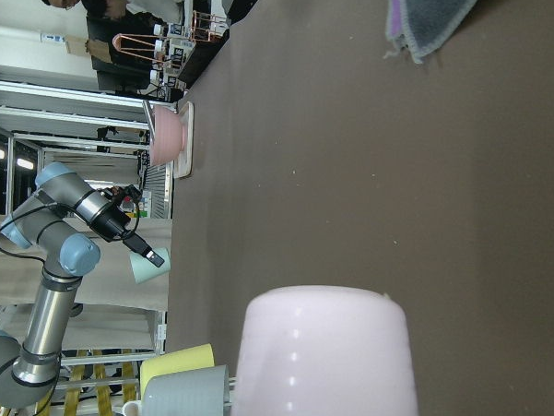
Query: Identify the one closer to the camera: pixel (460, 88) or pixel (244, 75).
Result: pixel (460, 88)
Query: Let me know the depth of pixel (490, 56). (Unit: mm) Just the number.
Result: 245
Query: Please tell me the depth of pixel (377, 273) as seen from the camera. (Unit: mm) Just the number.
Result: 344
